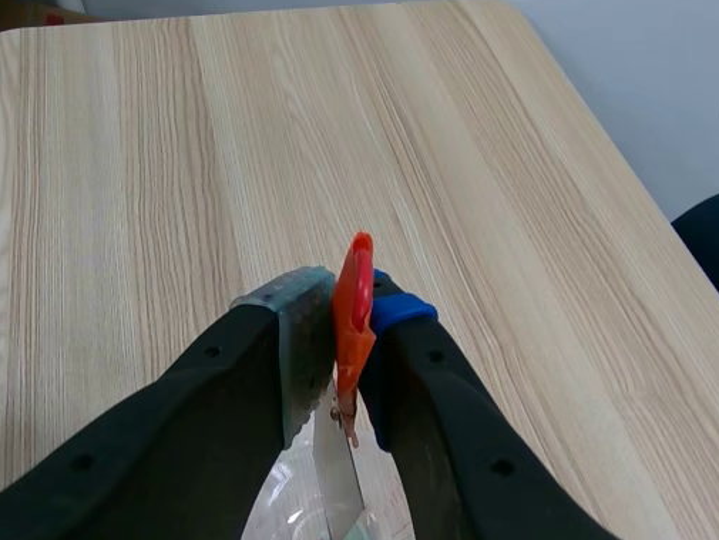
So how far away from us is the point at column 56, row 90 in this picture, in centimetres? 53.6 cm
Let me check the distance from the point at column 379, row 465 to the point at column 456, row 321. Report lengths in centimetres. 12.8 cm
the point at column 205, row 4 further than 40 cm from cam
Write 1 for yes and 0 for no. 1
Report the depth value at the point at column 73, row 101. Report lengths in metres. 0.530 m
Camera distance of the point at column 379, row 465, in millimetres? 369 mm
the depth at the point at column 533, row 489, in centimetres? 6.1 cm
